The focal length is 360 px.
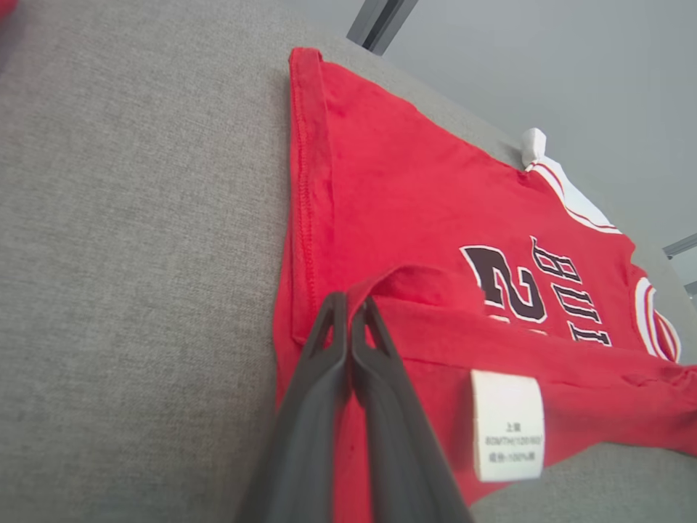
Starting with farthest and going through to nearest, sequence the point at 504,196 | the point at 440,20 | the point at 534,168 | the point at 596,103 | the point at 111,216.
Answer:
1. the point at 596,103
2. the point at 440,20
3. the point at 534,168
4. the point at 504,196
5. the point at 111,216

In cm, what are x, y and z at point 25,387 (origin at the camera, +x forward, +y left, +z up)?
(10.4, 9.5, -3.7)

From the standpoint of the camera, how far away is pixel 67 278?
0.392 ft

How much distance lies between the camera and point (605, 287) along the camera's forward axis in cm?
31.0

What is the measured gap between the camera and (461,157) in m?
0.277

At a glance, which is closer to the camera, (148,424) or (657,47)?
(148,424)

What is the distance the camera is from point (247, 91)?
20.3 centimetres

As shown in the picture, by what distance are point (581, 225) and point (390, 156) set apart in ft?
0.769

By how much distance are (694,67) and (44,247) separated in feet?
2.968

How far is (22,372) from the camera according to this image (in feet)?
0.343

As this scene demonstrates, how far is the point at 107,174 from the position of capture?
0.460ft

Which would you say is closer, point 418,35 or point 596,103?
point 418,35

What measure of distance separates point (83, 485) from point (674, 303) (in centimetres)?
65.1

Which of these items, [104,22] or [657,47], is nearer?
[104,22]

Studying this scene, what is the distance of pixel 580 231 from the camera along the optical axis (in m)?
0.338

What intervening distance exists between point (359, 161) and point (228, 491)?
6.59 inches

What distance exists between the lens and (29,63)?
0.145 metres

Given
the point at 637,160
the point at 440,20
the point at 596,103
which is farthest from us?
the point at 637,160

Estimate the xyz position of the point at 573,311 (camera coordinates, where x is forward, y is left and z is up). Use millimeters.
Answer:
(262, -166, -37)

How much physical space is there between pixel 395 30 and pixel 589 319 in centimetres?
51.4

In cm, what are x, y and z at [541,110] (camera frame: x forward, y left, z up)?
(67.0, -37.0, 28.9)

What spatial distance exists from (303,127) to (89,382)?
0.469 feet

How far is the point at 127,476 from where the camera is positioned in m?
0.108
